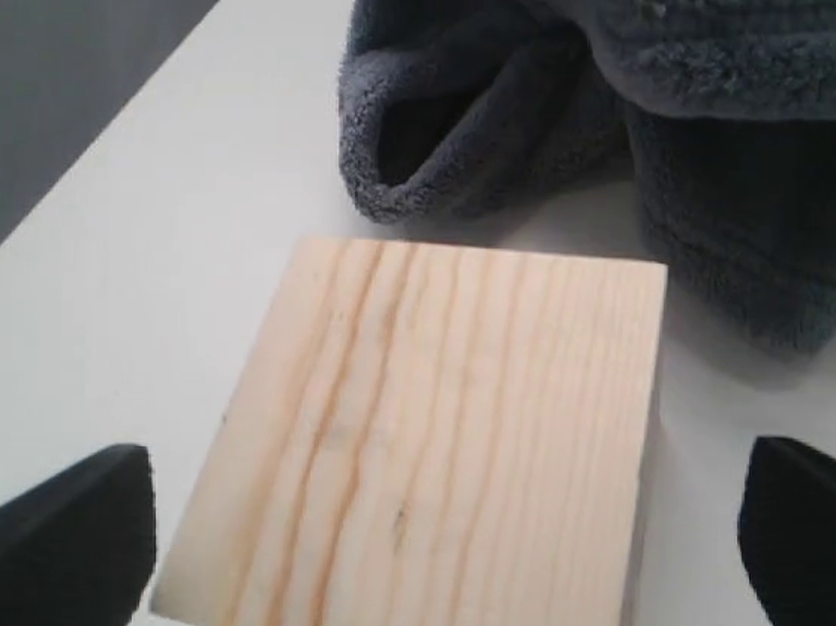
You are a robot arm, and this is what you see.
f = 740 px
Question: Measured against the wooden cube at x=445, y=451, does the crumpled dark-grey towel at x=668, y=137 sit left or right in the frame?
Answer: right

Question: For the crumpled dark-grey towel at x=668, y=137 to reach the wooden cube at x=445, y=451, which vertical direction in the image does it need to move?
Answer: down

Question: is the crumpled dark-grey towel at x=668, y=137 farther from the camera than the wooden cube at x=445, y=451 or closer? one word please
Answer: farther

